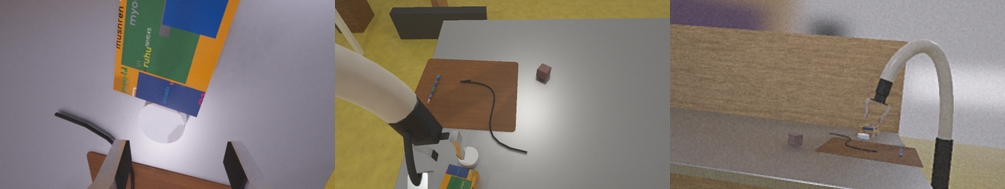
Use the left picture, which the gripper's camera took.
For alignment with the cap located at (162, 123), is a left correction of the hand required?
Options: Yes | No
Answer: Yes
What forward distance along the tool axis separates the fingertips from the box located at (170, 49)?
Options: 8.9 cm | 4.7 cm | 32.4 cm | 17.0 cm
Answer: 4.7 cm
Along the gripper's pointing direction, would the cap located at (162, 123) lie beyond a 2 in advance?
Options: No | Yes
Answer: Yes
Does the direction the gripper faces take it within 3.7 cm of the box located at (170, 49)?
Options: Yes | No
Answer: No
